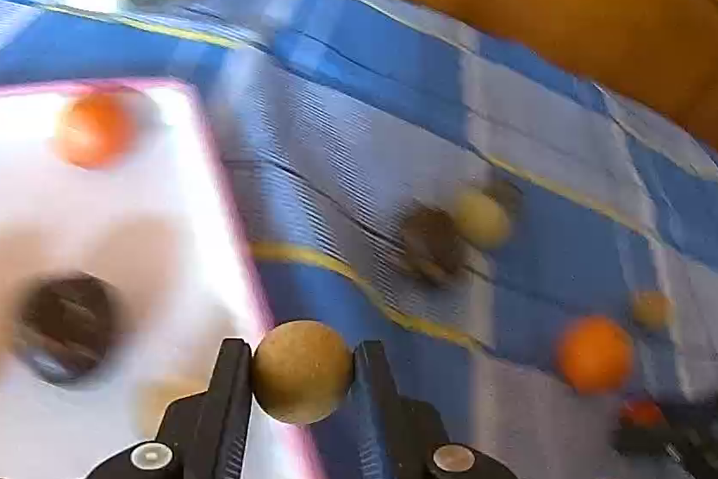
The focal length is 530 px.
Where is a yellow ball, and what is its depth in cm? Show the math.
Location: (300, 371)
Edges: (302, 321), (302, 424)
Size in pixels = 424 - 321 = 103 px
Actual size: about 2.4 cm
Depth = focal length * actual size / size in pixels = 530 * 2.4 / 103 = 12.3 cm
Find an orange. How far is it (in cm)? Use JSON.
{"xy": [596, 348], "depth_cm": 23.6}
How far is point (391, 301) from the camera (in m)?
0.255
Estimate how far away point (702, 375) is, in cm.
28.3
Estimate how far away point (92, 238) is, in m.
0.230
